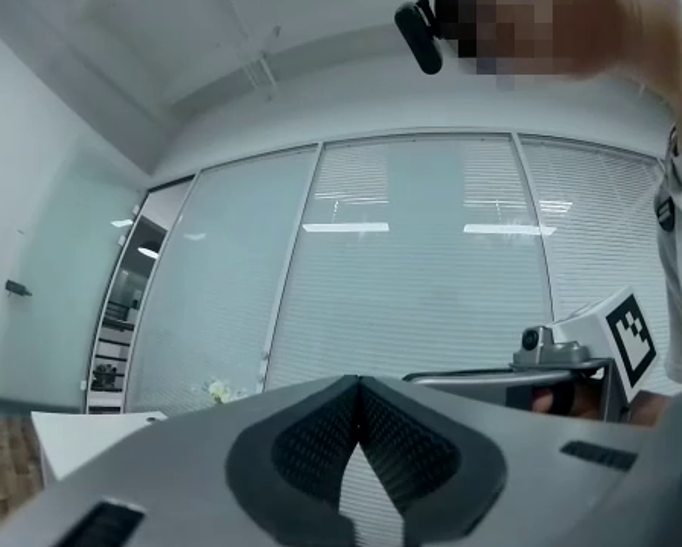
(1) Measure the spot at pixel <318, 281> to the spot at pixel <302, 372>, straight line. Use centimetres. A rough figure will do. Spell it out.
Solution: Thirty-nine centimetres.
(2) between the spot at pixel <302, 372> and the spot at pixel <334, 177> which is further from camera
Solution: The spot at pixel <334, 177>.
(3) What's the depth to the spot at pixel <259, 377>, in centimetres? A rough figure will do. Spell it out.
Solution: Ninety-two centimetres.
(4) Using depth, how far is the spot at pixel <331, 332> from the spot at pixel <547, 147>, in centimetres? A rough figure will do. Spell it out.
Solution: One hundred fifty-two centimetres.
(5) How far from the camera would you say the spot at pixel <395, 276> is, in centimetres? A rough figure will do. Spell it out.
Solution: Ninety-one centimetres.
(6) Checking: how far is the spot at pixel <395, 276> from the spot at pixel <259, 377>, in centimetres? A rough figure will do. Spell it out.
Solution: Seventy-one centimetres.
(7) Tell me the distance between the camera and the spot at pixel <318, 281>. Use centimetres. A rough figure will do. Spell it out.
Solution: One hundred centimetres.
